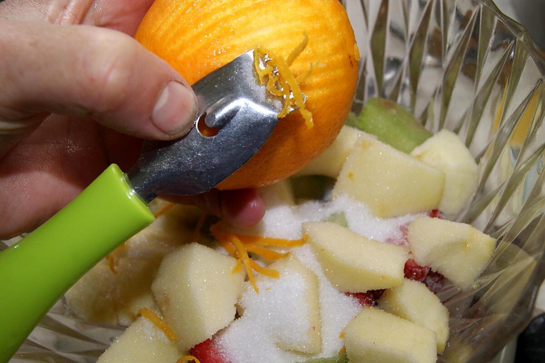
Guess how far the diced apple chunk @ (388, 180) is from the lens.
A: 278 mm
B: 75 mm
C: 145 mm
A
How long is the diced apple chunk @ (388, 180), as best you can tell?
A: 41 mm
B: 28 mm
A
I'd like the distance from the camera to the red strawberry piece @ (367, 297).
A: 265 mm
B: 125 mm
C: 182 mm
A
